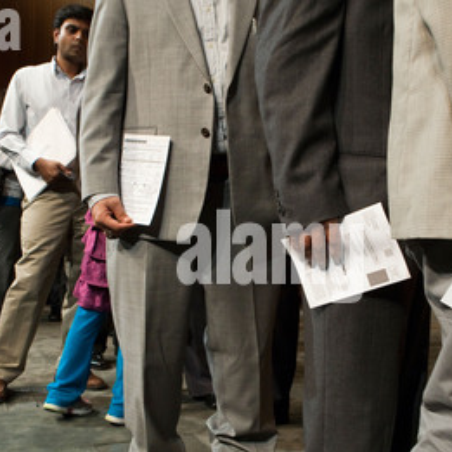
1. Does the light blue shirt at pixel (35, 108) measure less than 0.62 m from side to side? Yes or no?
yes
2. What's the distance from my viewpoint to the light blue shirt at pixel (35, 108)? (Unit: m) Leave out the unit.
4.74
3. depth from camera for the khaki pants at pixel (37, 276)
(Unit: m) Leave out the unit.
4.69
